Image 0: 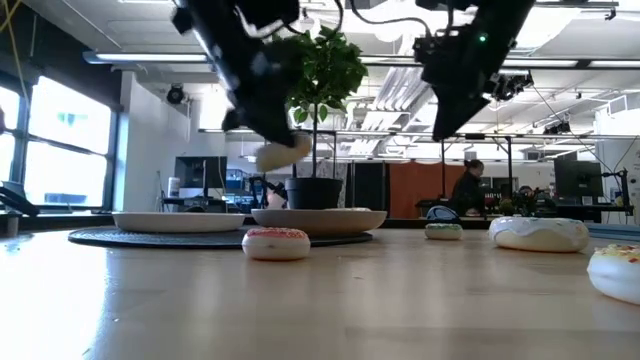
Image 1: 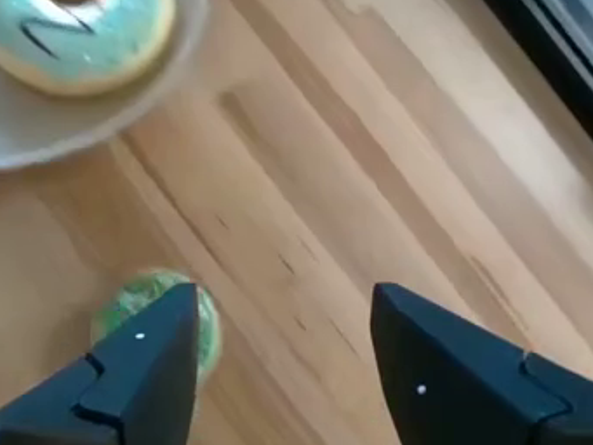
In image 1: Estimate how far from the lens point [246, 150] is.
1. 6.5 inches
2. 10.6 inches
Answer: 2.
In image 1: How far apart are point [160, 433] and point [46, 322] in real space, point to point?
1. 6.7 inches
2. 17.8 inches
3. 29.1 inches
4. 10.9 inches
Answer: 1.
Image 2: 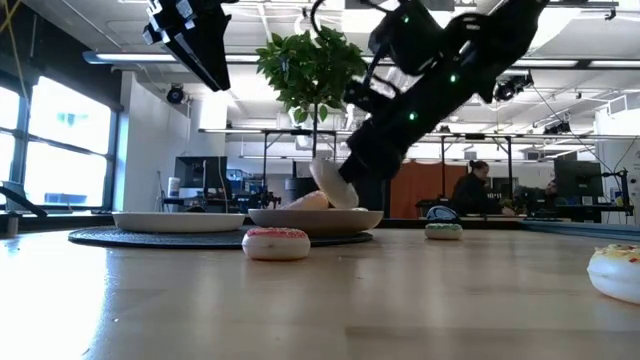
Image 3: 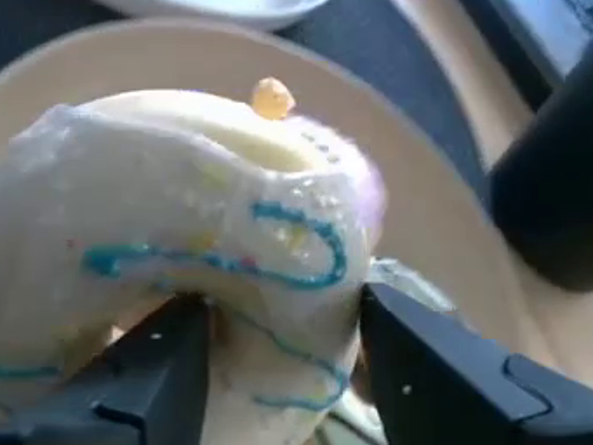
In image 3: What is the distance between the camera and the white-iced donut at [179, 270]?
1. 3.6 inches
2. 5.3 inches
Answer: 1.
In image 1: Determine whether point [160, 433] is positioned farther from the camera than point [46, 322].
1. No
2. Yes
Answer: 1.
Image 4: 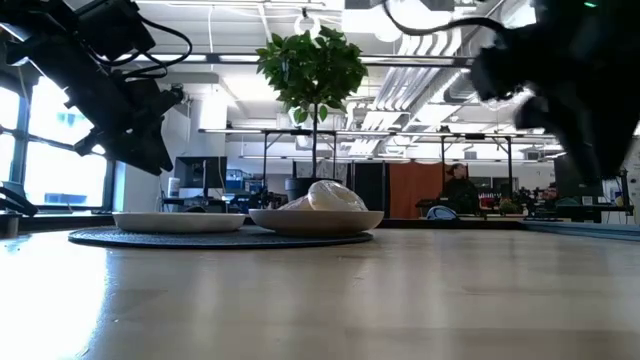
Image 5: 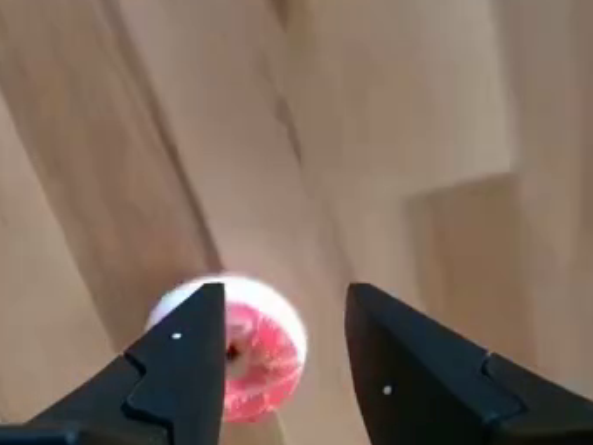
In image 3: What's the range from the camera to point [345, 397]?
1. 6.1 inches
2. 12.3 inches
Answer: 1.
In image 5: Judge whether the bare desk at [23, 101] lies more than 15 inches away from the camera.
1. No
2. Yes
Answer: 1.
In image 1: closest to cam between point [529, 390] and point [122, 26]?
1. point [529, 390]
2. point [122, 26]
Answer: 1.
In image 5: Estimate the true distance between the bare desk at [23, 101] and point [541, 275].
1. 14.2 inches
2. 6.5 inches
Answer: 2.
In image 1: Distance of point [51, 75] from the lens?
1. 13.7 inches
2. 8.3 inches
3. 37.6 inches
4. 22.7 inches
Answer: 2.
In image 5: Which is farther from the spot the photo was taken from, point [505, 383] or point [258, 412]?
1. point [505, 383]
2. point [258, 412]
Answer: 2.
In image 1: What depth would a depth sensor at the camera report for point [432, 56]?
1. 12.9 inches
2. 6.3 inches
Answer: 1.
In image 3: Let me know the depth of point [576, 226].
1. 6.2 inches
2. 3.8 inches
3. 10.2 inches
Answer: 3.
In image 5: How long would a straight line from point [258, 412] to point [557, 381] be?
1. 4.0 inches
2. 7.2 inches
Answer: 1.
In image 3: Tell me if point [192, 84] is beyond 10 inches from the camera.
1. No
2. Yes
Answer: 1.
